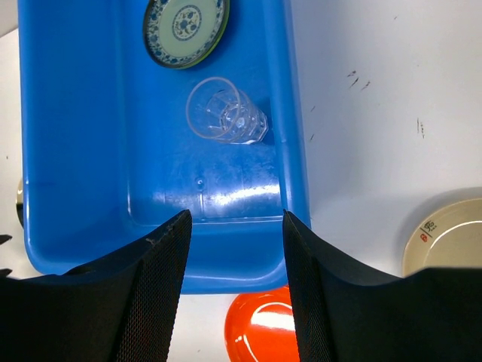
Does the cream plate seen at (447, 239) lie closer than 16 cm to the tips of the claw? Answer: No.
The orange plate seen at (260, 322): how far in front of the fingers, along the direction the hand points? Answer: Counting only the direction the gripper points, the orange plate seen at (260, 322) is ahead of the jaw tips by 2.5 cm.
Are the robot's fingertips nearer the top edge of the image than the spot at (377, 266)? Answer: Yes.
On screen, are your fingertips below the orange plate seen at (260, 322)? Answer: No.
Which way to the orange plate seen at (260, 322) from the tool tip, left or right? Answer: The side of the gripper that the orange plate seen at (260, 322) is on is the right.
